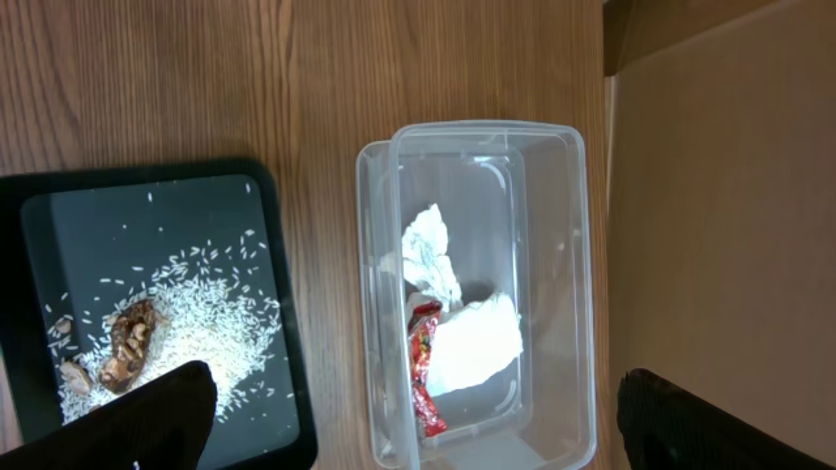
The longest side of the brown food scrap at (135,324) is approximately 0.071 metres.
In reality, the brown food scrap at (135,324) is 0.027 metres wide.
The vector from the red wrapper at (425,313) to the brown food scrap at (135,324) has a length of 0.228 metres.
